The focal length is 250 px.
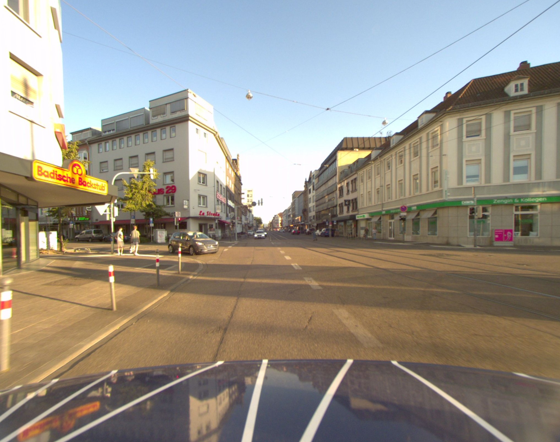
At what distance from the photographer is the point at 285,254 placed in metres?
14.8

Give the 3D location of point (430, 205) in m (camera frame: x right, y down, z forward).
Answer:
(13.65, -1.35, 23.93)

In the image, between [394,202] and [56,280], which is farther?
[394,202]

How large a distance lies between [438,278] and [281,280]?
4744 millimetres

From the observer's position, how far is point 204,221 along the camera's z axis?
114ft

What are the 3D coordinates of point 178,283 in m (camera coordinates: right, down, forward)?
(-3.12, 1.93, 7.39)

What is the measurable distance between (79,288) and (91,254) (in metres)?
12.9

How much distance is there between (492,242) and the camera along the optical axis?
21062 mm

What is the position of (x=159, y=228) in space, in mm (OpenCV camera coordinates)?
(-17217, 1120, 34621)

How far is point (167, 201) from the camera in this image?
3467 centimetres

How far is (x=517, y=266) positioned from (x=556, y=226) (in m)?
14.7

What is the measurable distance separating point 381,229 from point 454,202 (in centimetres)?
1489

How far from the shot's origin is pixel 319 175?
2898 inches

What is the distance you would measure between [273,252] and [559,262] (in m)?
13.1

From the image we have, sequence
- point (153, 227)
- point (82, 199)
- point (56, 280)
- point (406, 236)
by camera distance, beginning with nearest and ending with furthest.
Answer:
point (56, 280)
point (82, 199)
point (406, 236)
point (153, 227)

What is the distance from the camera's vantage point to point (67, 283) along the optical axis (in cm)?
681

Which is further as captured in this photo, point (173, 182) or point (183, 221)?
point (173, 182)

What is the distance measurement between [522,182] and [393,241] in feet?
36.7

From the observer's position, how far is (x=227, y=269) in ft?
33.0

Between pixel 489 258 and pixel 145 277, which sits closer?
pixel 145 277

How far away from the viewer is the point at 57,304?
200 inches

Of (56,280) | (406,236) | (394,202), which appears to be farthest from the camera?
(394,202)

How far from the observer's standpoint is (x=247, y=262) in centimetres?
1185
